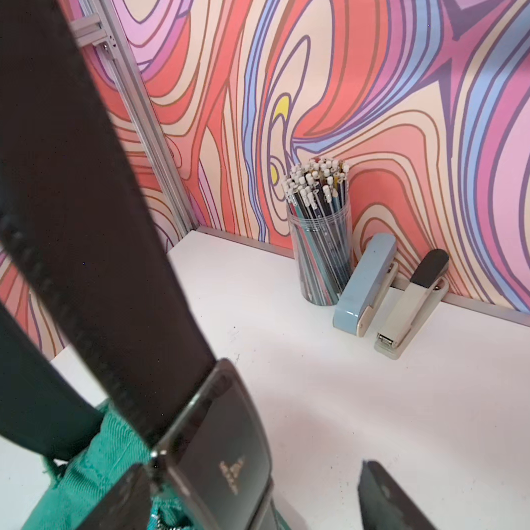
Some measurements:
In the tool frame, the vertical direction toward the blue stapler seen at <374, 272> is down.
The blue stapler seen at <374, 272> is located 41.2 centimeters from the end effector's fingertips.
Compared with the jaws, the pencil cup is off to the right.
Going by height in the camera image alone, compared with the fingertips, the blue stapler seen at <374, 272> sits higher.
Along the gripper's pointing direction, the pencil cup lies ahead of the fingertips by 36.0 centimeters.
